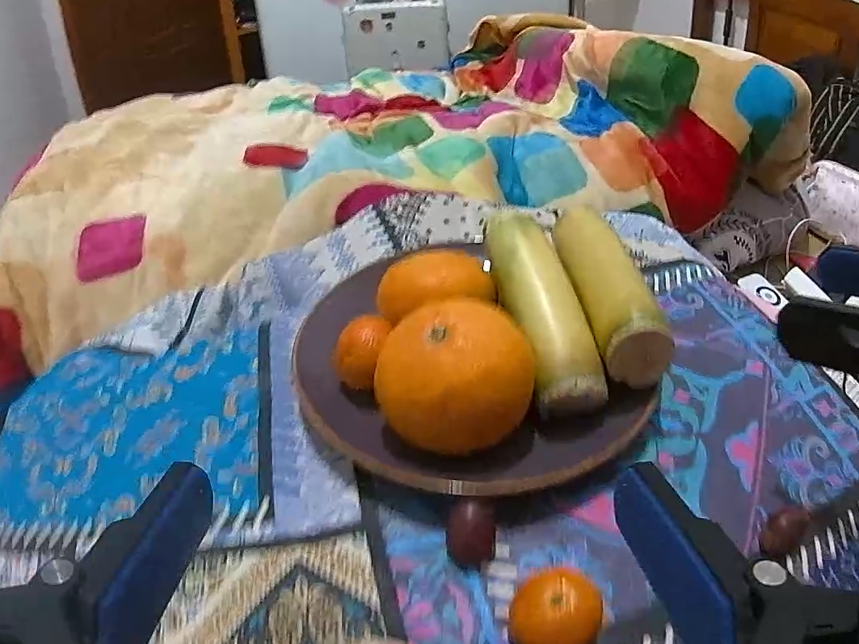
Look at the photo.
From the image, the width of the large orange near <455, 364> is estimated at 6.3 centimeters.
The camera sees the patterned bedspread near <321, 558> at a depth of 18.9 centimeters.
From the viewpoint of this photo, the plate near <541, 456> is 20.7 centimeters away.
